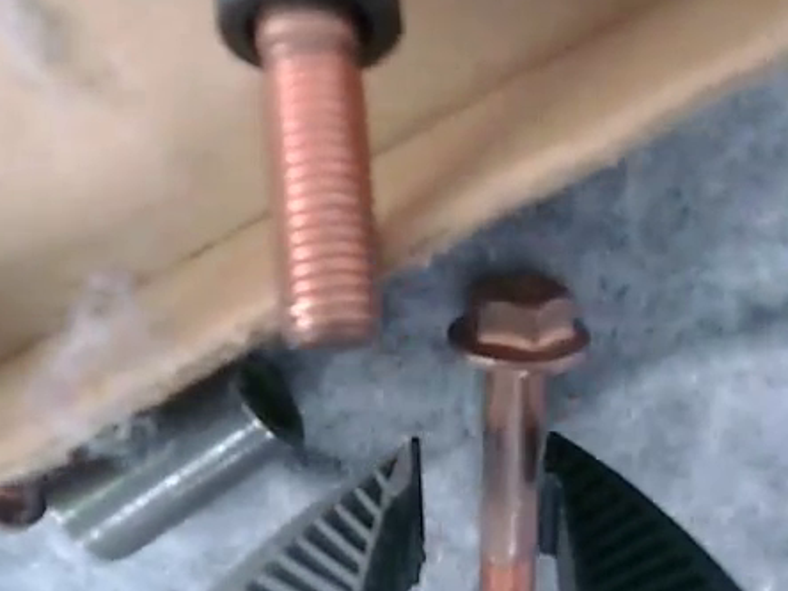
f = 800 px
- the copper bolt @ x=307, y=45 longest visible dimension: 0.030 meters.
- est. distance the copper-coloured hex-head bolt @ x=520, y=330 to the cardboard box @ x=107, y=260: 0.059 meters.
